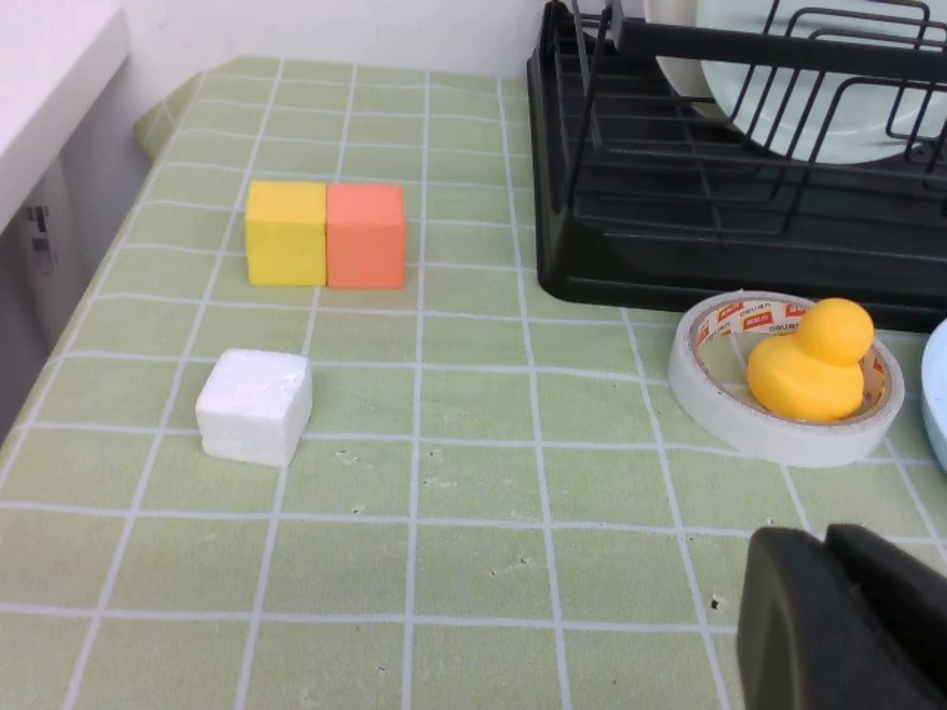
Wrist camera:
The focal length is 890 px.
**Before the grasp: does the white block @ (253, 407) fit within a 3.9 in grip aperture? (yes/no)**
yes

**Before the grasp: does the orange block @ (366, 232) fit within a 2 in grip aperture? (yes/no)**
yes

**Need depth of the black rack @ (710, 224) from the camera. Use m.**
0.449 m

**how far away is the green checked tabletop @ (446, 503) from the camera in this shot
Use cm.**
32.5 cm

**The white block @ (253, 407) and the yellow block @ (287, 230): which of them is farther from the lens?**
the yellow block

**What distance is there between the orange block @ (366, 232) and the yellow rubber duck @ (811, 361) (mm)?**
198 mm

